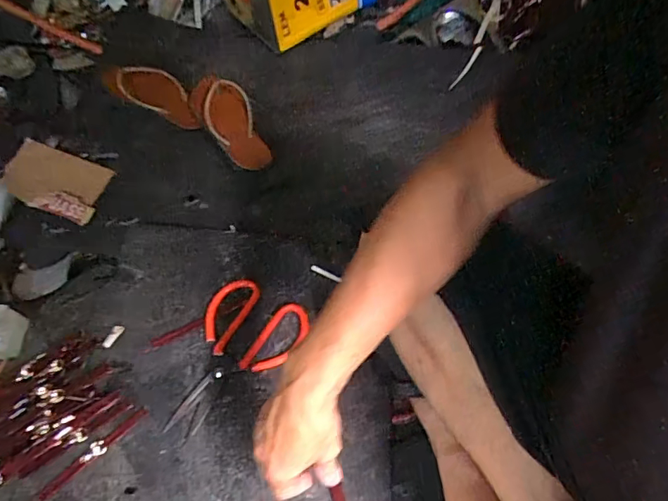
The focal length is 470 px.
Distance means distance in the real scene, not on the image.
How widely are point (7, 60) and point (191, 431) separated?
2.770 feet

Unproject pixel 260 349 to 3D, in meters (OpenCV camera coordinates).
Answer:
(-0.097, 0.130, 0.611)

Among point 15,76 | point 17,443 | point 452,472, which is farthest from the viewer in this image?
point 15,76

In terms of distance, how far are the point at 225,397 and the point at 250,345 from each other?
73 mm

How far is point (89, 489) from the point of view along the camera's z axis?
1.730ft

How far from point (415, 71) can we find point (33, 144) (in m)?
0.687

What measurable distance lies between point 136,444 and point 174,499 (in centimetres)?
8.3

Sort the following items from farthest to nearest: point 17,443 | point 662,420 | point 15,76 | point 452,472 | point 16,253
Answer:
point 15,76
point 16,253
point 17,443
point 452,472
point 662,420

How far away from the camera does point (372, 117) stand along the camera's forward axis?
2.842 feet

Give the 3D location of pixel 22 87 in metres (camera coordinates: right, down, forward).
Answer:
(-0.636, -0.331, 0.971)

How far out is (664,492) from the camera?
401mm

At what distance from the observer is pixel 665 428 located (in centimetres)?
41.4

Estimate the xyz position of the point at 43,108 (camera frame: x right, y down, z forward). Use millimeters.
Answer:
(-613, -300, 1004)

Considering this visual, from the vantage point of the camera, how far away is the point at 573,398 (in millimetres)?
446

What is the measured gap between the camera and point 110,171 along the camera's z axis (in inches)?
32.85

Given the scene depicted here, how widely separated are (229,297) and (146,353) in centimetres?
12.9

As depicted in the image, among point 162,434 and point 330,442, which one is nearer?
point 330,442

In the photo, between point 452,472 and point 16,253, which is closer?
point 452,472

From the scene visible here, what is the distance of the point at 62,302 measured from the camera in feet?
2.272

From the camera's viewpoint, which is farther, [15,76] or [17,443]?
[15,76]

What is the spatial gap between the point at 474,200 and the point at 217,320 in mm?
391

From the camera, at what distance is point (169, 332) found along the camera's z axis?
2.078ft

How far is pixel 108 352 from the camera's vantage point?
24.14 inches
